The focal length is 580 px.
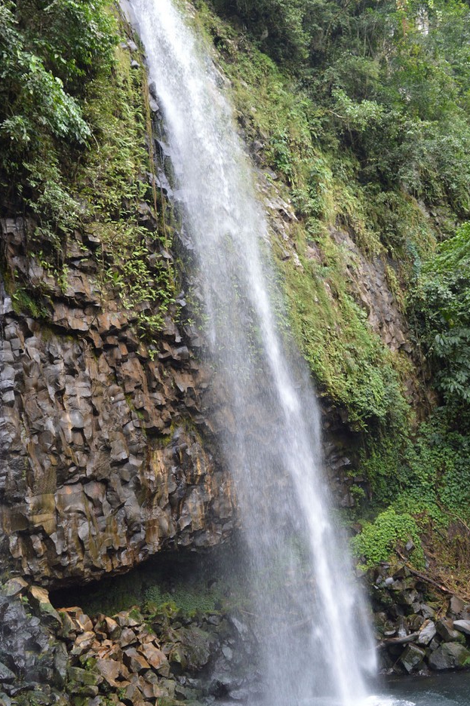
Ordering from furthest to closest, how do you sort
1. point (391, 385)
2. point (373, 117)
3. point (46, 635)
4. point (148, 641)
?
point (373, 117) → point (391, 385) → point (148, 641) → point (46, 635)

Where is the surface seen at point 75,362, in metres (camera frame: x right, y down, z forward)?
(-2.34, 0.14, 8.54)

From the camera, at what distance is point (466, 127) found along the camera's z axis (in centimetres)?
1890

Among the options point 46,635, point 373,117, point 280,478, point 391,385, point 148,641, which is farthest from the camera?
point 373,117

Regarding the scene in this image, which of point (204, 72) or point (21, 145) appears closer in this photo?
point (21, 145)

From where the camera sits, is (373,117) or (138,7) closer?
(138,7)

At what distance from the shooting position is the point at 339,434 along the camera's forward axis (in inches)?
485

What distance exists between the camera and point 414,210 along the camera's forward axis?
17.0 m

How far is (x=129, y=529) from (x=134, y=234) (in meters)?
4.82

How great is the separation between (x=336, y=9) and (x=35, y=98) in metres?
13.1

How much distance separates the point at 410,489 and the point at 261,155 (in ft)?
27.8

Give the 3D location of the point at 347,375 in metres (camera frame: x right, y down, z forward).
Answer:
(2.37, 0.47, 12.27)

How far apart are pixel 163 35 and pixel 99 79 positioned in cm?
416

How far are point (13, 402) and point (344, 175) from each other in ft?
37.7

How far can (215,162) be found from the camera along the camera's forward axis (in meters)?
12.7

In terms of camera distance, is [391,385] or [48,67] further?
[391,385]

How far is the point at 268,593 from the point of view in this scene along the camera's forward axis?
1021cm

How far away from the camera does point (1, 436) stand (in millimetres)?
7524

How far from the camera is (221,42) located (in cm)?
1540

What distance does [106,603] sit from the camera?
30.0ft

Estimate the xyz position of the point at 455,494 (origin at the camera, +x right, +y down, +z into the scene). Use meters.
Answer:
(4.84, 3.11, 12.70)

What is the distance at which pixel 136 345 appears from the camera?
9.41 metres

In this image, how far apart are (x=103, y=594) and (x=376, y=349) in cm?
786
